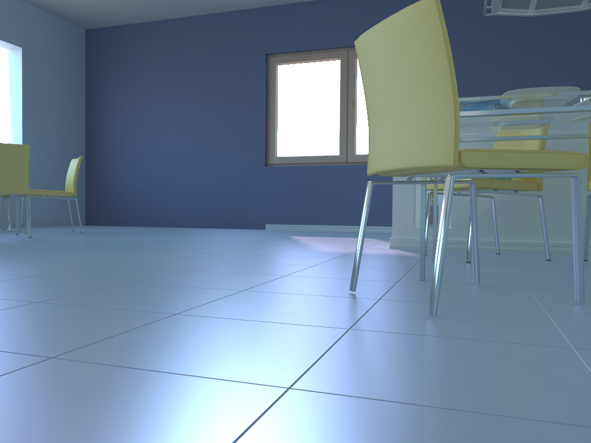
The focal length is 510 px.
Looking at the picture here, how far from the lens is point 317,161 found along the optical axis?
5.61 metres

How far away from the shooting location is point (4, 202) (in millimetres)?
5035

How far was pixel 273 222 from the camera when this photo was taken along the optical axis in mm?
5745

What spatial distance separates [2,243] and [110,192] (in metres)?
3.31

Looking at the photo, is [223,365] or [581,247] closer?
[223,365]

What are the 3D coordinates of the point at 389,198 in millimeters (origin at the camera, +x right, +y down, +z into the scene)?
(981, -237, 5323)

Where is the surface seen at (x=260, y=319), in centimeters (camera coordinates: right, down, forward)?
(-7, 21, 108)

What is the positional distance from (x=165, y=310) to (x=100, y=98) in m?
6.00

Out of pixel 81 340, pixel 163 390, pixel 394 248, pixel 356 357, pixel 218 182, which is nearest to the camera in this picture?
pixel 163 390

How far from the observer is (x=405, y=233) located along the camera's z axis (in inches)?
123

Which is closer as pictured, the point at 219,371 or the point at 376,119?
the point at 219,371

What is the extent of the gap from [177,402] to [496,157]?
0.89 m

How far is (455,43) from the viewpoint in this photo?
16.7 feet

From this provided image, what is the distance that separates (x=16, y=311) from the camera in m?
1.14

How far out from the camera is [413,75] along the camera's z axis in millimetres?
1197

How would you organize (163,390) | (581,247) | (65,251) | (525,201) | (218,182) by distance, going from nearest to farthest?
(163,390), (581,247), (65,251), (525,201), (218,182)

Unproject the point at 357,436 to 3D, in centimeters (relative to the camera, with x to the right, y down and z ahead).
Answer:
(6, 22, 52)

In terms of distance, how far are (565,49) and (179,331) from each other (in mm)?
5027

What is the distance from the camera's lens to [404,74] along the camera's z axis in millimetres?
1222

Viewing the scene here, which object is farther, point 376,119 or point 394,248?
point 394,248

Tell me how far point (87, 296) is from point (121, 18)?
5670 mm

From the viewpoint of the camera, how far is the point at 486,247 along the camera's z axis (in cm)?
296

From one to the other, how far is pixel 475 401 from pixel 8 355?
0.69 m
